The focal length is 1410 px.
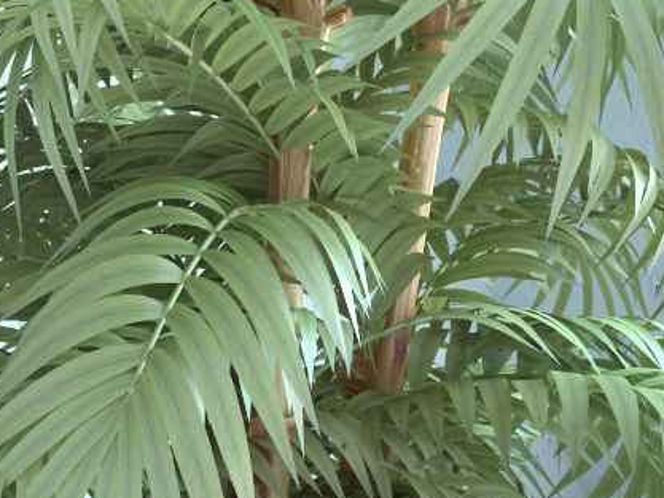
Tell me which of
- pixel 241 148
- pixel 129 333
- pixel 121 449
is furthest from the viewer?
pixel 241 148

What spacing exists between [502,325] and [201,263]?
0.20 m

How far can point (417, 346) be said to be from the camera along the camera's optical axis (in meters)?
0.93

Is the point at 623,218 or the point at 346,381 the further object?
the point at 623,218

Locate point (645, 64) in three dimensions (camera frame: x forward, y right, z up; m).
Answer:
(0.49, 0.10, 0.06)

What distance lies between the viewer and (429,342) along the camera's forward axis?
3.06 ft

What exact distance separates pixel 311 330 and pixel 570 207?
13.1 inches

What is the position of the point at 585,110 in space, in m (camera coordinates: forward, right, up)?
(0.50, 0.09, 0.05)

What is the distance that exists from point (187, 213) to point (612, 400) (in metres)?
0.25

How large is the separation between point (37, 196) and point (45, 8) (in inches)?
15.5

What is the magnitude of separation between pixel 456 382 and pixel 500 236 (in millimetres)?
196

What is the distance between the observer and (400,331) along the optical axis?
0.91m

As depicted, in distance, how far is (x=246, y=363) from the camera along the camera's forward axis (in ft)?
2.08

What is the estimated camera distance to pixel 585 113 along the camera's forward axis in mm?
495

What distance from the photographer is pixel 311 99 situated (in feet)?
2.56

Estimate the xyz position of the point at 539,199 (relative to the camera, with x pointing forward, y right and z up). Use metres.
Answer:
(1.08, 0.15, 0.04)

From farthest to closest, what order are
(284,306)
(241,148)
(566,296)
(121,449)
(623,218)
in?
1. (566,296)
2. (623,218)
3. (241,148)
4. (284,306)
5. (121,449)

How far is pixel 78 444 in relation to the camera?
615mm

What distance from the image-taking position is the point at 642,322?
233 cm

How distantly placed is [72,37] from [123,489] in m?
0.19

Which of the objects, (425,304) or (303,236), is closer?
(303,236)

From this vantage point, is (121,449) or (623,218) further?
(623,218)

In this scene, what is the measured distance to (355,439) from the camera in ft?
2.81
